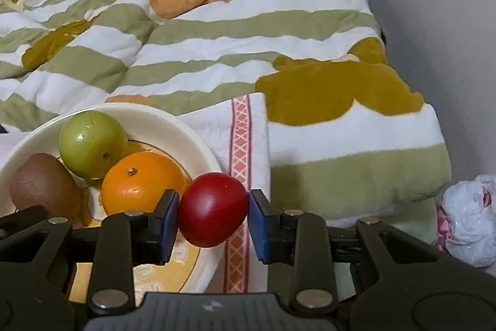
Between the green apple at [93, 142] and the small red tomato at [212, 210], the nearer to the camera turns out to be the small red tomato.
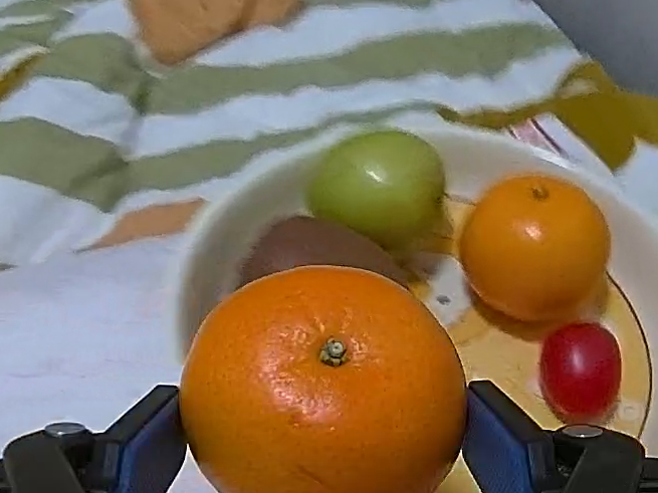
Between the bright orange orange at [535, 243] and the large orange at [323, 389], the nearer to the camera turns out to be the large orange.
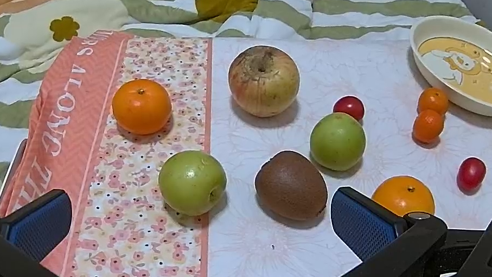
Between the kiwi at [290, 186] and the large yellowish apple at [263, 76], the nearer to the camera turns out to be the kiwi.
